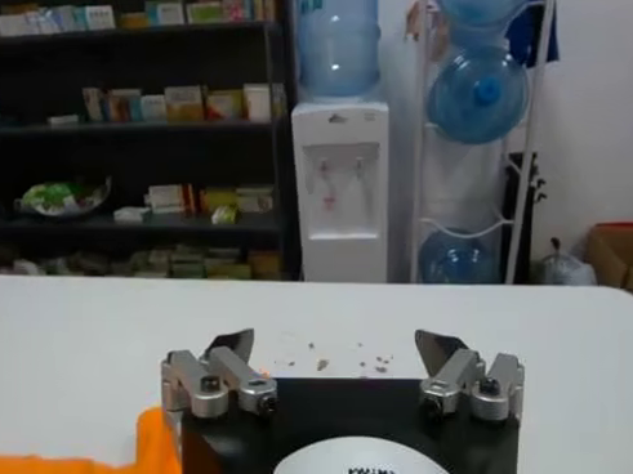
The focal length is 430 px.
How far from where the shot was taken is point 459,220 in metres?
1.713

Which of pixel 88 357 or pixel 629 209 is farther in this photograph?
pixel 629 209

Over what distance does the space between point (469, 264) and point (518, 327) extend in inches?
44.28

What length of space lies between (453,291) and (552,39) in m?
1.045

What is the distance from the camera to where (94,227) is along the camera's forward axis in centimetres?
166.0

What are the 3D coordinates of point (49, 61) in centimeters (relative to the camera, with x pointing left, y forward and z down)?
(107.1, 170.1, -70.5)

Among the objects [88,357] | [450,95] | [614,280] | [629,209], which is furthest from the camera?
[629,209]

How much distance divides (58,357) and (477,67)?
123.5 centimetres

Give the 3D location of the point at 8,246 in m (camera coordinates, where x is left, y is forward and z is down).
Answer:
(1.418, 1.943, 0.045)

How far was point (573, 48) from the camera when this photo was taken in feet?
4.741

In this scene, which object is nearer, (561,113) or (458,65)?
(458,65)

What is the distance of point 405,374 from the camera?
0.384 metres

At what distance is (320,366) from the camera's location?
1.307ft

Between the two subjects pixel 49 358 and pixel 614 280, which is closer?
pixel 49 358

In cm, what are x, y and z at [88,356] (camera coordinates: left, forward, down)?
(23.2, 43.0, 12.1)

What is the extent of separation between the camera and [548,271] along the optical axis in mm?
1584

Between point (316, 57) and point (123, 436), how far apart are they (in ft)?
3.971

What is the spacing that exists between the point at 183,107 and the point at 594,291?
147.9cm

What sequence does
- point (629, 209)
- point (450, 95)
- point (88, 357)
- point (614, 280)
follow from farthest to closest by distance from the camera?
point (629, 209)
point (614, 280)
point (450, 95)
point (88, 357)

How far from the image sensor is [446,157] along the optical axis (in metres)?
1.649

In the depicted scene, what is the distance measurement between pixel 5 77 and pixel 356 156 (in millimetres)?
1528

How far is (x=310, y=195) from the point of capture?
140.2 cm

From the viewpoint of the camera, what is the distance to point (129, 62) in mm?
1663
